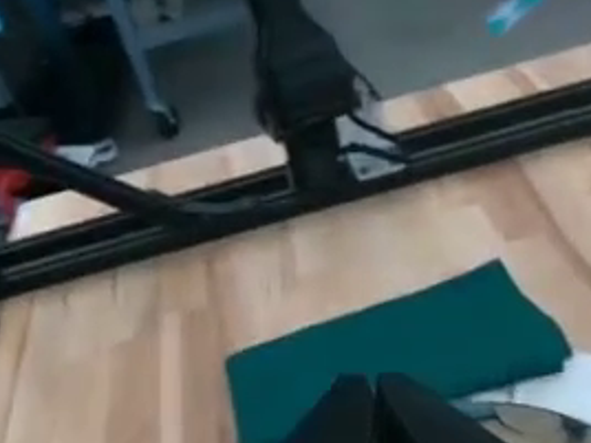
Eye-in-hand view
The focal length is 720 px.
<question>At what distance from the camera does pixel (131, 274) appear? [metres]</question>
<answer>0.71 metres</answer>
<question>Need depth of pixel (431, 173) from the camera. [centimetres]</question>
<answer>72 centimetres</answer>
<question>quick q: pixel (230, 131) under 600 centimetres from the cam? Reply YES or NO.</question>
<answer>YES</answer>
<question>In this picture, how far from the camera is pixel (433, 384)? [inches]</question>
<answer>20 inches</answer>
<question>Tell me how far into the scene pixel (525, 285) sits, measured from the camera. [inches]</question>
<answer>23 inches</answer>
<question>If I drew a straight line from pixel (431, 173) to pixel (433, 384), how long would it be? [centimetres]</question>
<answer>28 centimetres</answer>
